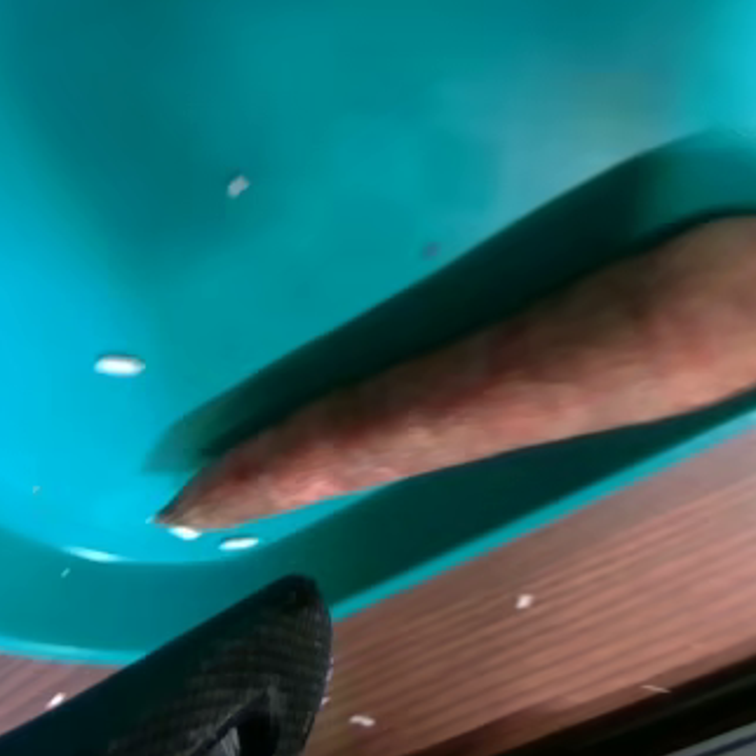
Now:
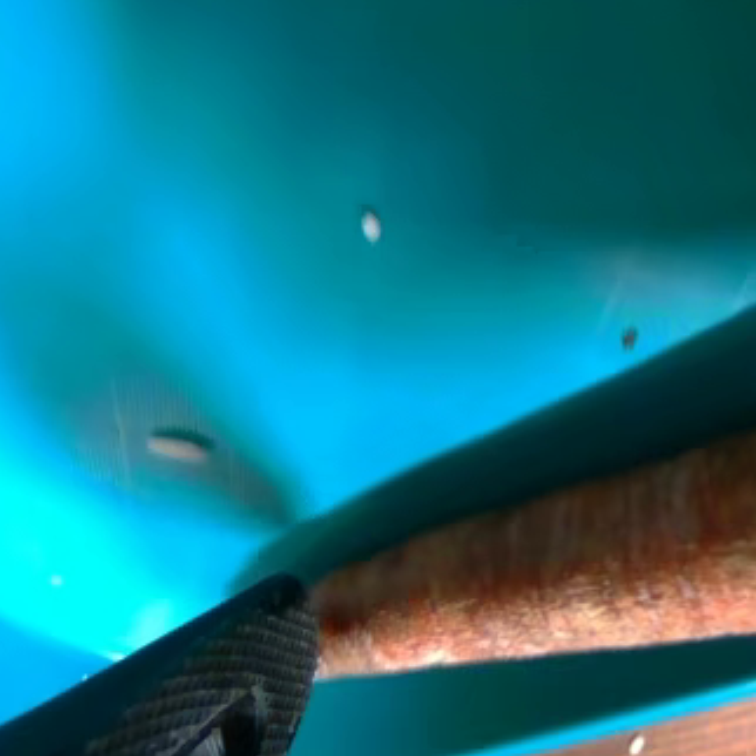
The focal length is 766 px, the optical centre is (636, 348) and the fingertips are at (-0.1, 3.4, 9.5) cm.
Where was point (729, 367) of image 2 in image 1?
[506, 266]
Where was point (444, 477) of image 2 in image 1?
[315, 363]
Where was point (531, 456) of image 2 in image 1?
[379, 343]
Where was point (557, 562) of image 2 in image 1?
[397, 403]
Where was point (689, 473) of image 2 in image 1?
[481, 338]
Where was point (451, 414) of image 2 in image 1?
[304, 310]
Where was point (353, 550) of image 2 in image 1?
[248, 419]
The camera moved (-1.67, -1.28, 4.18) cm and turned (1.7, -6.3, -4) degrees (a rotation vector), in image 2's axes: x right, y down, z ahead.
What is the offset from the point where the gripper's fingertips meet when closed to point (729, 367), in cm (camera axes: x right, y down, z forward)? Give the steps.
Match in image 1: (506, 266)
Lens distortion: small
Without the rotation = (506, 266) rotated by (-1.7, 6.3, 4) degrees = (597, 284)
Shift in x = 597 - 729 = -132 px
Pixels from centre = 597 - 636 = -39 px
Depth = (focal length · move right - pixels from centre · move ahead) / shift = (766 · (-1.67) - (-39) · 4.18) / (-132) = (-1279.22 - (-163.02)) / (-132) = -1116.2 / (-132) = 8.5 cm
Right of the camera = (x - centre x) · depth / focal length = (729 - 636) · 8.5 / 766 = 1.0 cm
Down from the camera = (y - centre y) · depth / focal length = (367 - 348) · 8.5 / 766 = 0.2 cm
From the fingertips = (right, down, depth) - fingertips = (1.0, 0.2, 8.5) - (-0.1, 3.4, 9.5) = (1.1, -3.2, -1.0) cm
Is that point where the fingertips would close? no
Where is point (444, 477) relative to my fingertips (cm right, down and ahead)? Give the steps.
Match in image 1: (315, 363)
Lens distortion: small
Without the rotation = (315, 363) rotated by (-1.7, 6.3, 4) degrees = (409, 366)
Shift in y = 366 - 477 = -111 px
Pixels from centre = 366 - 348 = 18 px
Depth = (focal length · move down - pixels from centre · move ahead) / shift = (766 · (-1.28) - 18 · 4.18) / (-111) = (-980.48 - 75.24) / (-111) = -1055.72 / (-111) = 9.5 cm
Right of the camera = (x - centre x) · depth / focal length = (444 - 636) · 9.5 / 766 = -2.4 cm
Down from the camera = (y - centre y) · depth / focal length = (477 - 348) · 9.5 / 766 = 1.6 cm
From the fingertips = (right, down, depth) - fingertips = (-2.4, 1.6, 9.5) - (-0.1, 3.4, 9.5) = (-2.3, -1.8, 0.0) cm
Is that point where the fingertips would close? maybe
